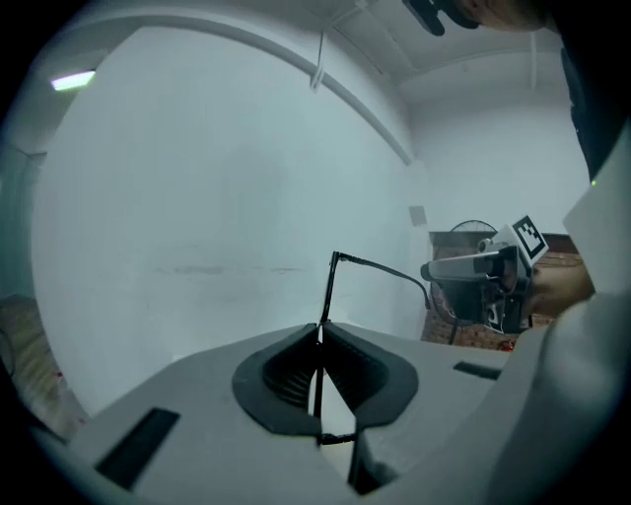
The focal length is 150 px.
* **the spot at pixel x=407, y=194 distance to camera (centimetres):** 134
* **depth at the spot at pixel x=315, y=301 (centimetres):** 65
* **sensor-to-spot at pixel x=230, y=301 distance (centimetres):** 43
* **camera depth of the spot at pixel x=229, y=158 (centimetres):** 40
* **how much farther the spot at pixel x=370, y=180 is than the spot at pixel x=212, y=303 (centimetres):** 49
